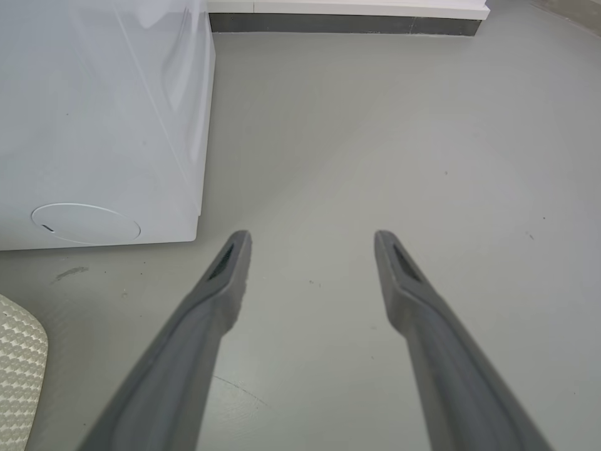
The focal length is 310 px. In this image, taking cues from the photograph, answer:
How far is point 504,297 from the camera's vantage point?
44.3cm

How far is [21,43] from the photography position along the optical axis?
0.611 ft

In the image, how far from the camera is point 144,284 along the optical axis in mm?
442

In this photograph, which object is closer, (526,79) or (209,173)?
(209,173)

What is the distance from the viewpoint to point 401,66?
720 millimetres

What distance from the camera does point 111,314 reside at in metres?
0.419

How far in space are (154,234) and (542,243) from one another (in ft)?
1.958

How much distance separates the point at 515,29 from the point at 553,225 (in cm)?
66.9

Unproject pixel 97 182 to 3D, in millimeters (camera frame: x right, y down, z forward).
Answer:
(-203, -43, 311)

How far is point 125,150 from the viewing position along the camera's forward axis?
27.6 cm

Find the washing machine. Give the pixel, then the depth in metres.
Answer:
(64,124), 0.245 metres

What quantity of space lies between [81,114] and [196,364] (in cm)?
25.3

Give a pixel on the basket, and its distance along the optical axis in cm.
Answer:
(8, 351), 30.1 cm

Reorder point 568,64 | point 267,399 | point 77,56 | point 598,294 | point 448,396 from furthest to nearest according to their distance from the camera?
point 568,64 > point 598,294 > point 267,399 > point 77,56 > point 448,396

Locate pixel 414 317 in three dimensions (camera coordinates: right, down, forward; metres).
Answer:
(0.029, 0.023, 0.079)

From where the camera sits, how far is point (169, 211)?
0.372 m

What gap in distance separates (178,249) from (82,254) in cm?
13.7

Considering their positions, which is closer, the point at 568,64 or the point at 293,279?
the point at 293,279

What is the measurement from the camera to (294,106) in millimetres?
641

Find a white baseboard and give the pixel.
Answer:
(346, 7)
